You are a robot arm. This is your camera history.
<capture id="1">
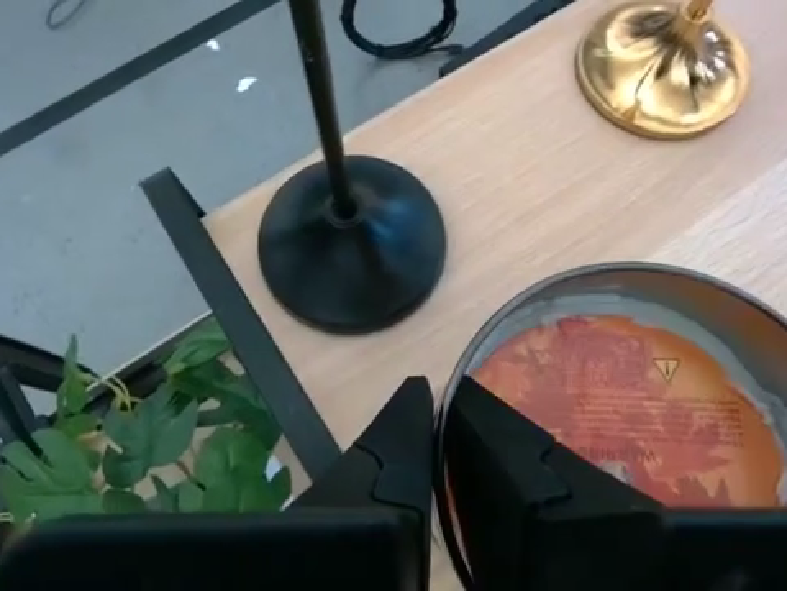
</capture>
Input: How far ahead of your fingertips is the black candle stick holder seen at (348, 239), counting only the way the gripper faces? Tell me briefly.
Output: Roughly 81 millimeters ahead of the tips.
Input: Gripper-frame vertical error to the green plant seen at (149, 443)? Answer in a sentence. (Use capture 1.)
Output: I'd say 69 millimeters down.
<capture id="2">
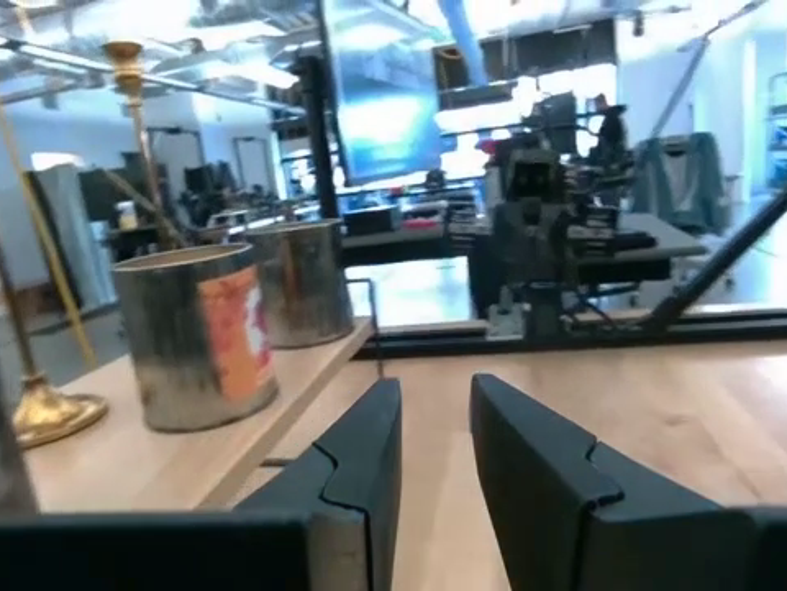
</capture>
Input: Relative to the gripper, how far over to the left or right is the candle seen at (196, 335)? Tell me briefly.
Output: Maybe 104 millimeters left.
